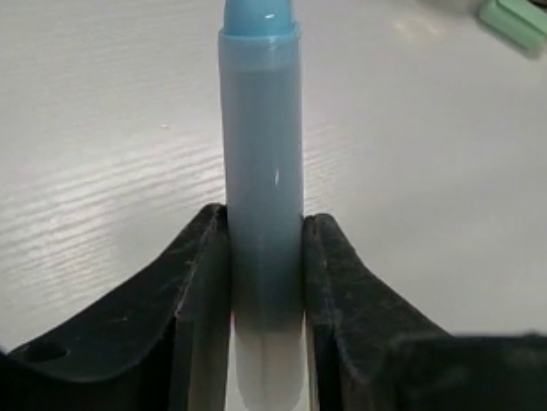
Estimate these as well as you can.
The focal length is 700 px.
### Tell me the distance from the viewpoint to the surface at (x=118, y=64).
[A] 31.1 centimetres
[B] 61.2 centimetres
A

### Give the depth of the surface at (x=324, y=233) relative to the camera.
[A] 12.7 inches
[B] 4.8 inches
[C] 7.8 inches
B

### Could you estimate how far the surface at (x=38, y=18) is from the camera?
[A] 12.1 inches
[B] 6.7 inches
A

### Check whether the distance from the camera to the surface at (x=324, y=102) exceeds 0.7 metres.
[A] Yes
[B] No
B

